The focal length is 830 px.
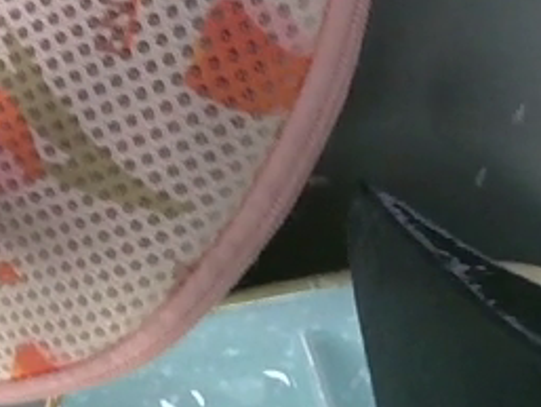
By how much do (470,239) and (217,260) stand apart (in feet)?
0.20

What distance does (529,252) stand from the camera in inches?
6.88

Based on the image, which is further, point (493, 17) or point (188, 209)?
point (493, 17)

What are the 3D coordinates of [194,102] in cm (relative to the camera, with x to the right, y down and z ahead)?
(-1.2, -1.6, 13.2)

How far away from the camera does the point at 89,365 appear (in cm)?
15.5

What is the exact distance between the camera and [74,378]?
15.8 cm

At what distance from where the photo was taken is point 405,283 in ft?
0.41

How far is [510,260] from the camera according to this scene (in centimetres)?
17.6

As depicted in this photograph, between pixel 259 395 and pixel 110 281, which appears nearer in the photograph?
pixel 110 281

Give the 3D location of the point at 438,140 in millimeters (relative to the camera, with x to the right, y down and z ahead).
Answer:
(34, -13, 172)

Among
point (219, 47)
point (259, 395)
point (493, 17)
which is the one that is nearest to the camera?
point (219, 47)

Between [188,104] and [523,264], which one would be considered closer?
[188,104]

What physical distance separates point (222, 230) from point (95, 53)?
0.04m

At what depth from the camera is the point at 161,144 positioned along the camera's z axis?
0.14 metres

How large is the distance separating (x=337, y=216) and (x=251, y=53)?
0.206 feet

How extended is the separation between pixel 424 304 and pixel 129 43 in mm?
60

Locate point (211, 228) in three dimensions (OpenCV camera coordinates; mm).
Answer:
(-10, 4, 140)

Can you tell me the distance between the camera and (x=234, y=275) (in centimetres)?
14.8

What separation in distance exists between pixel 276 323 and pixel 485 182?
0.05 m

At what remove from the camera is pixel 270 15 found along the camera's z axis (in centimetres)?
12.7

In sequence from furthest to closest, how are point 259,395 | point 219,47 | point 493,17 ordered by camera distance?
point 259,395 > point 493,17 > point 219,47

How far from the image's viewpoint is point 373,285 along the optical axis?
0.463 ft

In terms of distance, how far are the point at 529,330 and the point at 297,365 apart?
91 millimetres
